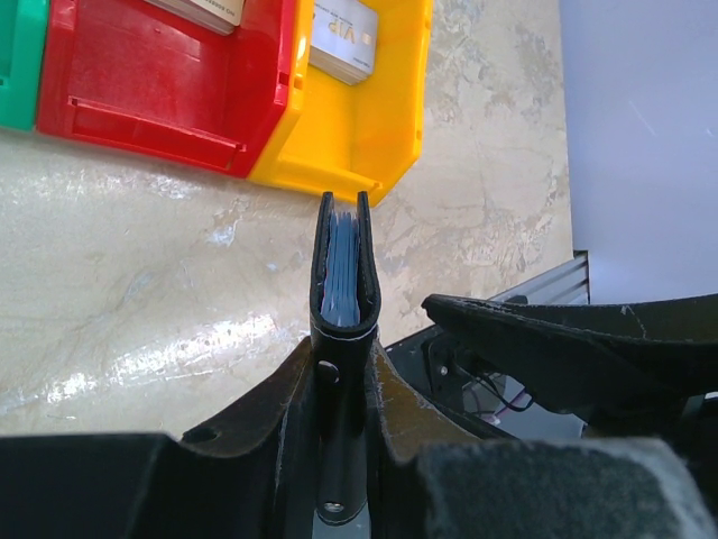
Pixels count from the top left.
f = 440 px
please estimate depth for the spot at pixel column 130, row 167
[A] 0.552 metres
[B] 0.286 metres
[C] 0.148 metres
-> B
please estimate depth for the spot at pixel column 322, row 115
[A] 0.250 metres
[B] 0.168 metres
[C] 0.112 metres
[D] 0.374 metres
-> D
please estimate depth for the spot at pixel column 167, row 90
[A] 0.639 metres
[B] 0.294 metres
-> B
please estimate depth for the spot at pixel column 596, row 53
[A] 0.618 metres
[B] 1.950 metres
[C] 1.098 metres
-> A
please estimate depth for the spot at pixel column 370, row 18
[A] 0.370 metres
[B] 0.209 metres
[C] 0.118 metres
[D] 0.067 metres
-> A
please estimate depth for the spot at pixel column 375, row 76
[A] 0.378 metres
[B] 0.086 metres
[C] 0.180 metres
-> A
